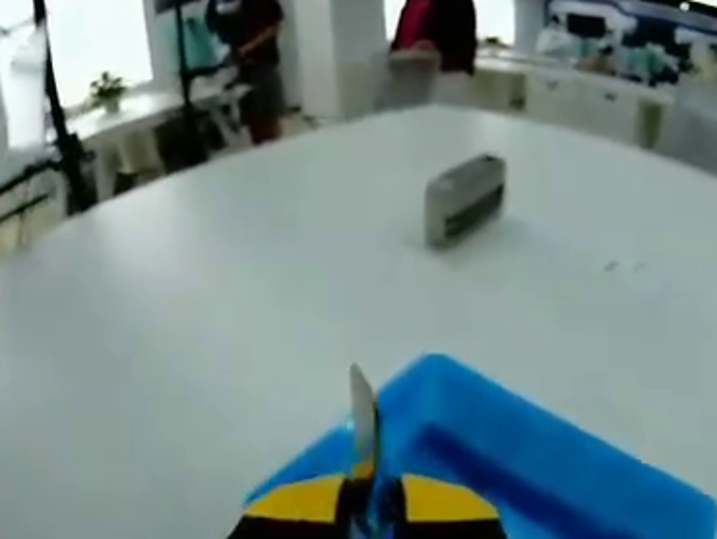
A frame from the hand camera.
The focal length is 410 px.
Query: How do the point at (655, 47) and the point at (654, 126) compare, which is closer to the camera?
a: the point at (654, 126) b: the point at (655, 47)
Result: a
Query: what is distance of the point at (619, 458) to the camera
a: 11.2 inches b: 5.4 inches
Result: b
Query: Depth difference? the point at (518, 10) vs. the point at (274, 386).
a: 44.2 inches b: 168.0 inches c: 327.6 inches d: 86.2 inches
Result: b
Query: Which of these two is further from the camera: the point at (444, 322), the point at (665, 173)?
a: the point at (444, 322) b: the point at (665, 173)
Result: b
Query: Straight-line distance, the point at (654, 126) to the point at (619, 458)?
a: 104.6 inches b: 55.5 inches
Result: a
